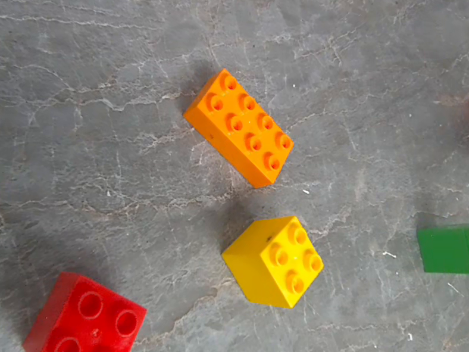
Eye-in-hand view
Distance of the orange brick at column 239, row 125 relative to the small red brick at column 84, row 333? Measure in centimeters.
12.6 centimeters
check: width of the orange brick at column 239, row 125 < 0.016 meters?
no
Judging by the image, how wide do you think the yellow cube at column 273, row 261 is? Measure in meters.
0.046 meters
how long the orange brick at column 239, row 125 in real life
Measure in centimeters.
6.4 centimeters
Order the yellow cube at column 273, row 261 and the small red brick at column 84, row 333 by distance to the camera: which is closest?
the small red brick
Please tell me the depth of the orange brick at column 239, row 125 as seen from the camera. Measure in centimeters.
22.8 centimeters
